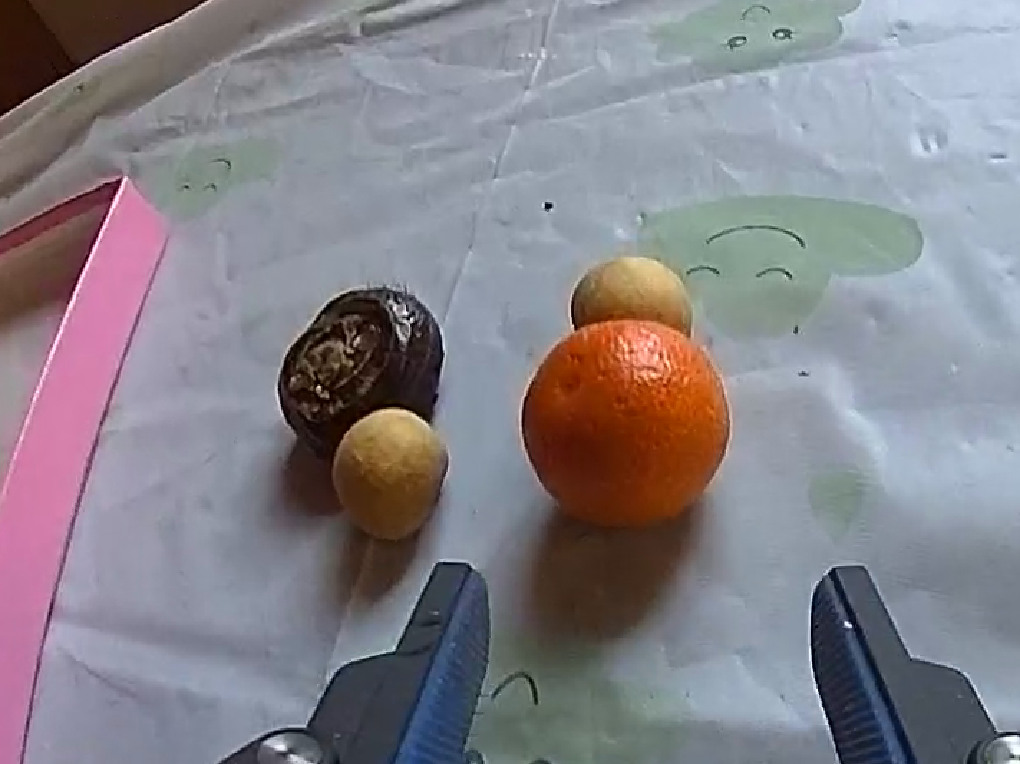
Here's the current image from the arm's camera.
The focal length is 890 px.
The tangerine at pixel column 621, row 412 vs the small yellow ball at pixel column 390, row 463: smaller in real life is the small yellow ball.
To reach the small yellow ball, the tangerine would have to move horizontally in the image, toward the left.
